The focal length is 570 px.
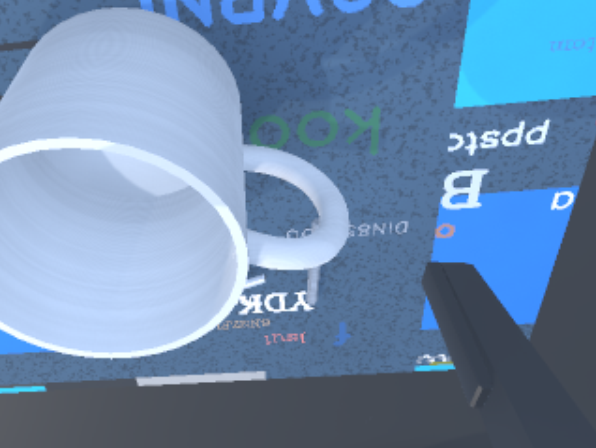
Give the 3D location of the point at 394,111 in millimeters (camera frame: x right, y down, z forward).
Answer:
(37, -45, 229)

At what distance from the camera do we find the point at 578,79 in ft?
0.748

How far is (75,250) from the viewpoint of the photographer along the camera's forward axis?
8.22 inches

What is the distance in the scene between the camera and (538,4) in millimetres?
205

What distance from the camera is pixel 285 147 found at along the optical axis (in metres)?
0.235

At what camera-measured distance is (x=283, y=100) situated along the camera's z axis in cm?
21.9

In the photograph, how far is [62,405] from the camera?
35.1cm

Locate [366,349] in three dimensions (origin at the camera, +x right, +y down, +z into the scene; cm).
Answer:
(3.5, 6.6, 33.4)

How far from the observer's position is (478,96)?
0.228 m

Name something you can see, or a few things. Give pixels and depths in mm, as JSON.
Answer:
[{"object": "mug", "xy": [120, 218], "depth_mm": 229}]

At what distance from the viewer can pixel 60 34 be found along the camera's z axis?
0.176m
